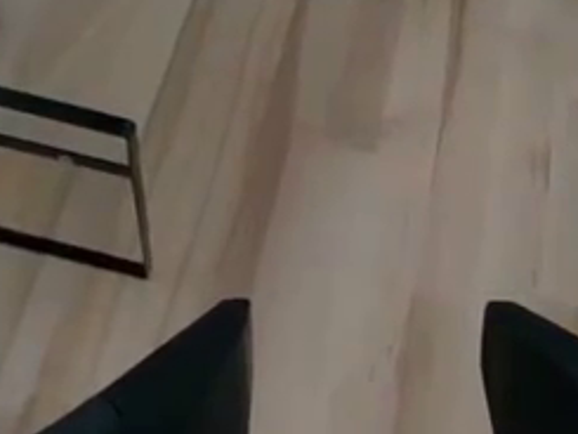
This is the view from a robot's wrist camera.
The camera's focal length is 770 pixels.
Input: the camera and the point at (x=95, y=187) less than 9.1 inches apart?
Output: no
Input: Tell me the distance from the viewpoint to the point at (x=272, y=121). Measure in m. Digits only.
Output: 0.598
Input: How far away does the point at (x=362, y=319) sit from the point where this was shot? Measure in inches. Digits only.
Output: 21.1
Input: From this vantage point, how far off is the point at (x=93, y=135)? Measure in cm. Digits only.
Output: 39.3
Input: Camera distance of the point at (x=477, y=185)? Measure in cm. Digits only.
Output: 59.4
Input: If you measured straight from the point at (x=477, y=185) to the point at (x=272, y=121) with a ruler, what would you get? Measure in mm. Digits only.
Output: 168
